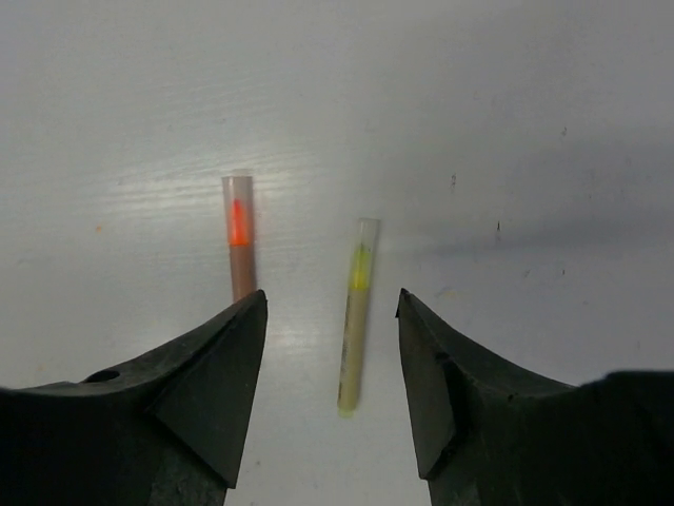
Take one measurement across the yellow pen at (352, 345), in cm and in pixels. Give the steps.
Actual size ≈ 12.2 cm
Endpoints: (345, 417), (367, 219)
Apparent size = √((367 - 345)² + (417 - 219)²) = 199 px
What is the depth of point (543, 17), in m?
0.204
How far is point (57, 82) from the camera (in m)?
0.234
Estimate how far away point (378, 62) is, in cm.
21.6
